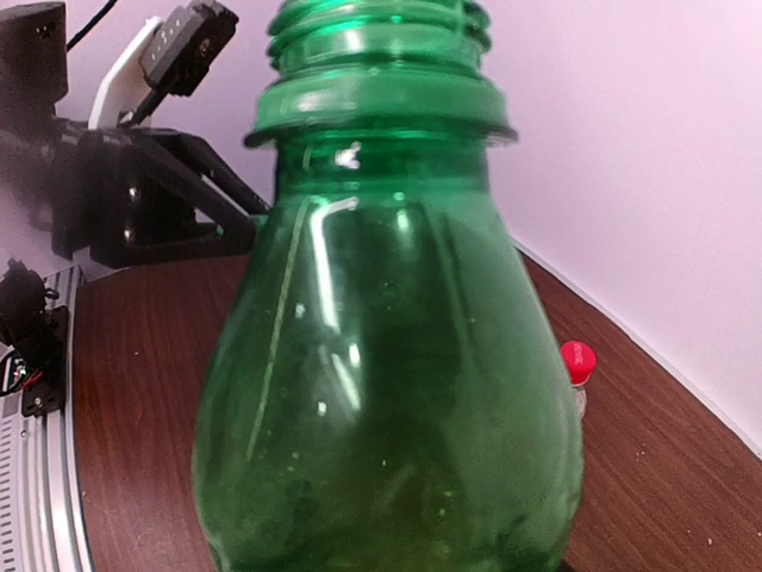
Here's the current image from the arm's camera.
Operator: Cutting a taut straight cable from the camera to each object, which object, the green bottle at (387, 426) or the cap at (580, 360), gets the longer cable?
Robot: the cap
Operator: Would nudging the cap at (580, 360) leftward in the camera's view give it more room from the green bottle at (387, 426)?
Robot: no
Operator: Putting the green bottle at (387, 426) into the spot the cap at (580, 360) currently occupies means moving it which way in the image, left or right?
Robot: right
